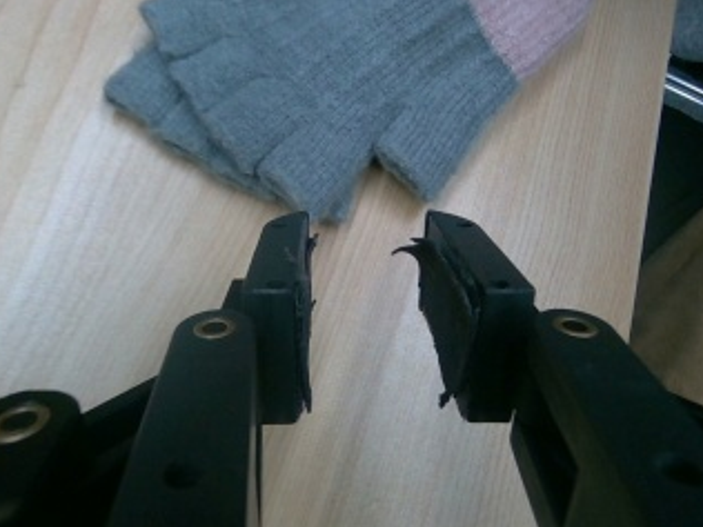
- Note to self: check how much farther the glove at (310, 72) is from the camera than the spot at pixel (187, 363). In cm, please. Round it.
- 10 centimetres
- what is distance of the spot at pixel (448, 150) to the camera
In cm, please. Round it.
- 17 centimetres
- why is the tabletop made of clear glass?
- it isn't, it looks like light wood
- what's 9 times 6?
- it's 54
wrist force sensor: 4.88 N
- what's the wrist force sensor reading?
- the wrist force sensor reads 4.88 N.
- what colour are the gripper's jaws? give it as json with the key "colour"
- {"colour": "black"}
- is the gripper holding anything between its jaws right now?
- no, there's nothing between the jaws.
